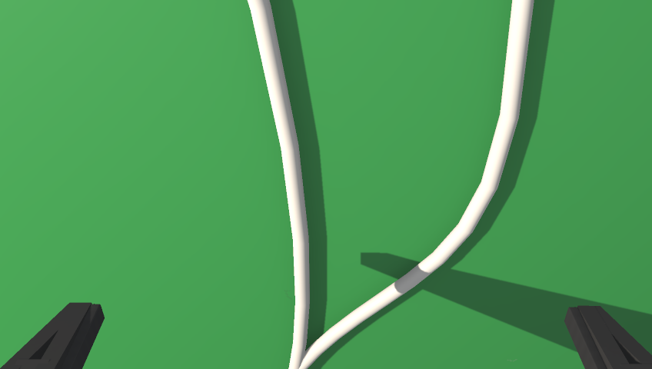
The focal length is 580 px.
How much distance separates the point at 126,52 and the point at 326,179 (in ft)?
0.191

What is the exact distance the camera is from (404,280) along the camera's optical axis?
0.170 metres

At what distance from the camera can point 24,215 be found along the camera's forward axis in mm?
159

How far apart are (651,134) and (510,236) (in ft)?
0.147

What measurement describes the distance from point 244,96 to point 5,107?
58mm

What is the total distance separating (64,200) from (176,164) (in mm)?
34

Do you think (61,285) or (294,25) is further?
(61,285)

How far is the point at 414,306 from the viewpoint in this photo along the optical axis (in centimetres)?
18.1

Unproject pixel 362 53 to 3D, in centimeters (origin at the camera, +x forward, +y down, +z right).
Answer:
(13.3, -3.0, 0.8)

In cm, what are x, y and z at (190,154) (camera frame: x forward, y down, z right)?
(14.8, -0.8, -3.5)

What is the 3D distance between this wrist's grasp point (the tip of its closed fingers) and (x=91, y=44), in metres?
0.081

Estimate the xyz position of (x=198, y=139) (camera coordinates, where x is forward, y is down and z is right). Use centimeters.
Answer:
(14.6, -1.1, -3.2)

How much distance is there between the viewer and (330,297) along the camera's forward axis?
0.179 m

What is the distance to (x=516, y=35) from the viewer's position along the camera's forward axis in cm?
12.7

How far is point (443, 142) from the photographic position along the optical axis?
0.147m

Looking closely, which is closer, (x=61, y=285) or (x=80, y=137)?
(x=80, y=137)

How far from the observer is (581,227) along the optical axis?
163 mm

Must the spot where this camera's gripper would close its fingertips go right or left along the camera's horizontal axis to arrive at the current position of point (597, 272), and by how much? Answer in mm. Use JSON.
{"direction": "right", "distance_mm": 80}

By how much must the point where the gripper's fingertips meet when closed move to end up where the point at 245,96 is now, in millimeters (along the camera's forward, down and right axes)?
(19, -48, -21)

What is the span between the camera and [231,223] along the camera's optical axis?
0.162 m

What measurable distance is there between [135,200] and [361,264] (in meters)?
0.067

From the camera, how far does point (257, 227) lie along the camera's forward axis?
0.162 meters

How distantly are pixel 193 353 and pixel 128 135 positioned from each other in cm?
8.4
